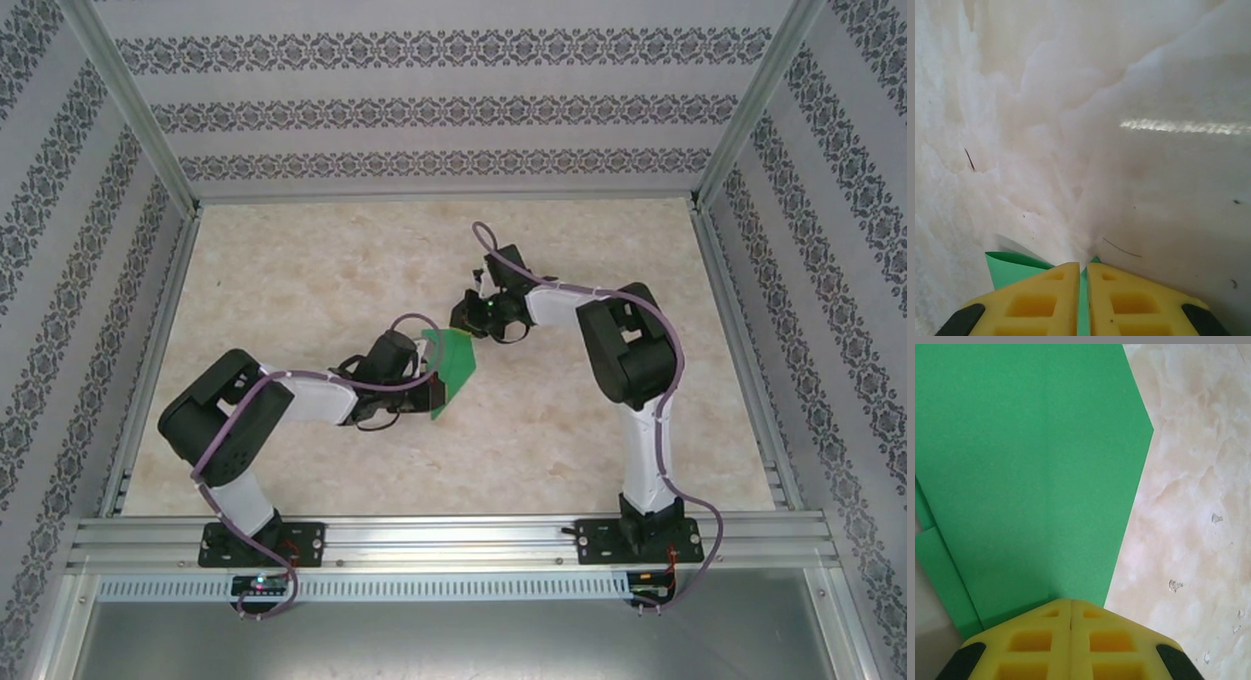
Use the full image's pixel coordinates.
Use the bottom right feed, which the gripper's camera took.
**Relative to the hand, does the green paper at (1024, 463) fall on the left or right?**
left

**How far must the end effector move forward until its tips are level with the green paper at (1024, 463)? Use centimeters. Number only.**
1.5

